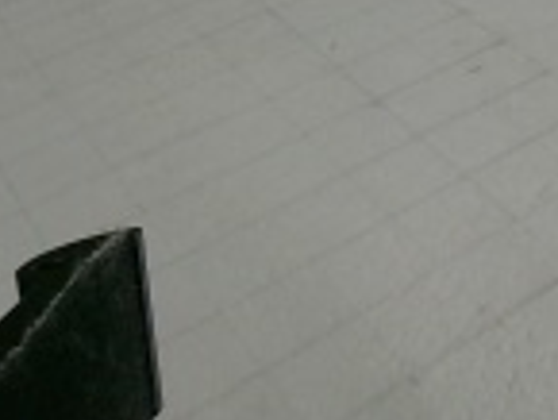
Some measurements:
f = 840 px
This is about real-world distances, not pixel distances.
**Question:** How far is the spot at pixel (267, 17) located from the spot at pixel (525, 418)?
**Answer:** about 161 millimeters

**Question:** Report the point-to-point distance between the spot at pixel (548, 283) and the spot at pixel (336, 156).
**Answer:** about 67 millimeters

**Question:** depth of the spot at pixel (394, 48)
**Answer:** about 254 millimeters

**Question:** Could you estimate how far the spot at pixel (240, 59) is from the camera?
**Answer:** about 258 millimeters

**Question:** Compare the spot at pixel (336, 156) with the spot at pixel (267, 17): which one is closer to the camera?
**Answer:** the spot at pixel (336, 156)

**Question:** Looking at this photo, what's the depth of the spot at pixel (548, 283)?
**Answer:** about 184 millimeters

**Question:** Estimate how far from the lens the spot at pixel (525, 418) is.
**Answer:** about 161 millimeters

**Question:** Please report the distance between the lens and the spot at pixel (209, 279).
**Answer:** about 198 millimeters

